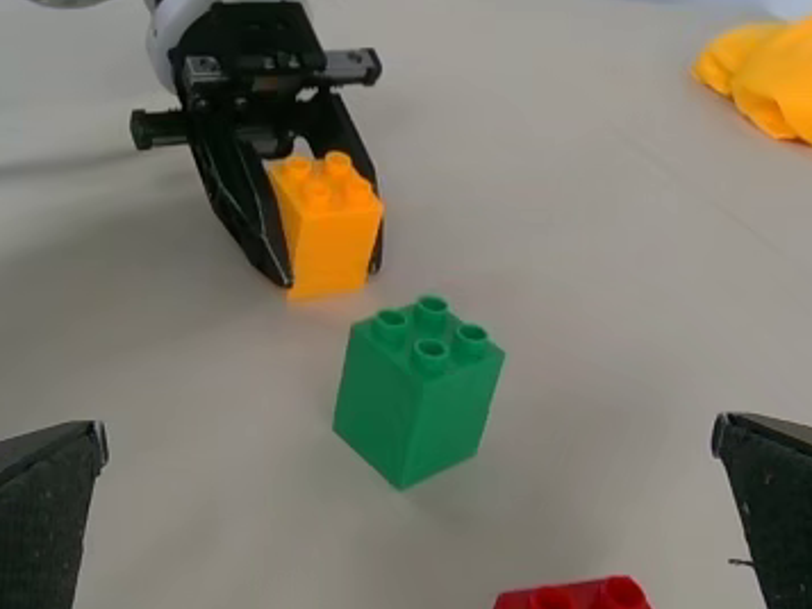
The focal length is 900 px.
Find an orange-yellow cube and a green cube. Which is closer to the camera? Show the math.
Orange-yellow cube: pixel (328, 203), depth ≈ 30.3 cm
Green cube: pixel (419, 376), depth ≈ 23.2 cm
Depths: 23.2 < 30.3
Answer: green cube
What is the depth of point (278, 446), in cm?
25.6
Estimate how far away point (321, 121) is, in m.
0.352
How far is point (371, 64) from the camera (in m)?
0.357
